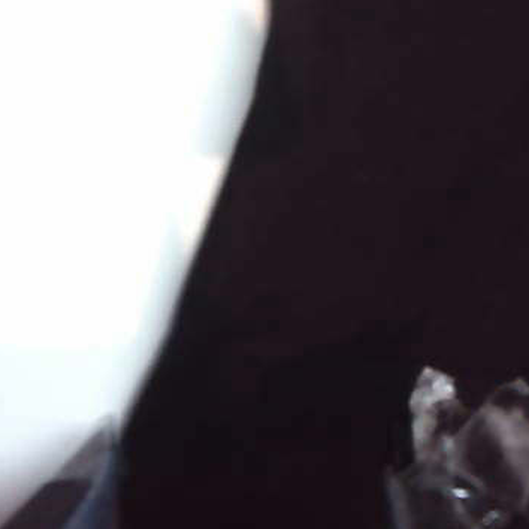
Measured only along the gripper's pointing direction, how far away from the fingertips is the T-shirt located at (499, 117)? ~7.1 cm
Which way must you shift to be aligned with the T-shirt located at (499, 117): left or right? right
